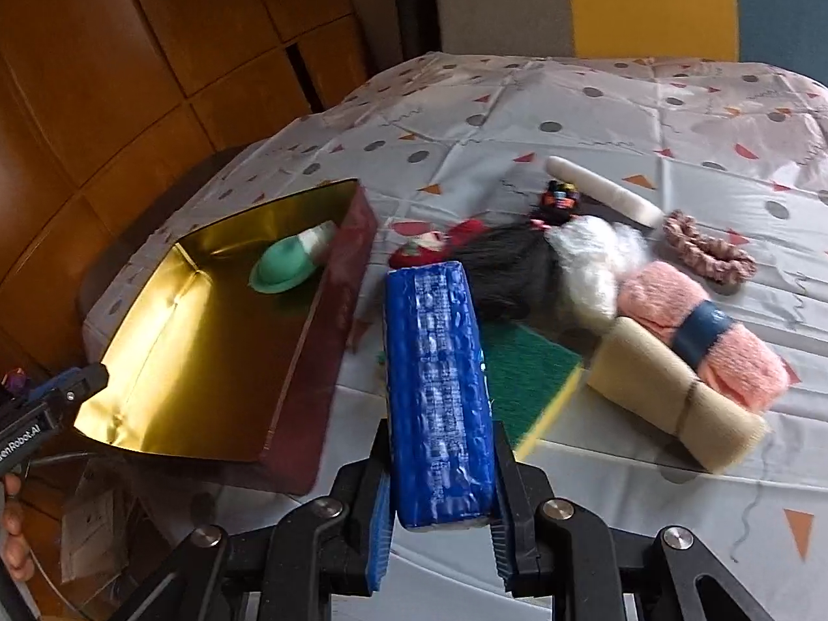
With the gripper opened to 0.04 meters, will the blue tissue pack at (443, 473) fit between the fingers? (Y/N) Y.
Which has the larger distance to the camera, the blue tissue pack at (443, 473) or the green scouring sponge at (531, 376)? The green scouring sponge.
